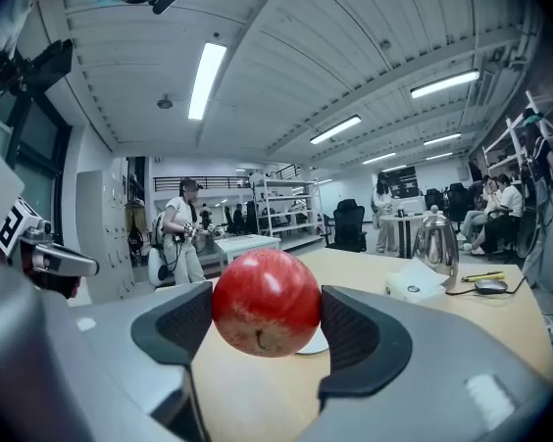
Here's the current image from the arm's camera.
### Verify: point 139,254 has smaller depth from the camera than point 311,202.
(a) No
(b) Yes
b

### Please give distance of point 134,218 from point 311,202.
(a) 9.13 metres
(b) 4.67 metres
b

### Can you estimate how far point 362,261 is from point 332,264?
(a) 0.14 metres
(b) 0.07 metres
a

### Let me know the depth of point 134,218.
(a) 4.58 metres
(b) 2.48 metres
b

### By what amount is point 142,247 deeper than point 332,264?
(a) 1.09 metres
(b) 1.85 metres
b

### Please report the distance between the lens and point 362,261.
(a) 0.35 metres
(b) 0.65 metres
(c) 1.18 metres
b

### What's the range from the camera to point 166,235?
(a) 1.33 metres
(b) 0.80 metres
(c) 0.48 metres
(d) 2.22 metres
a

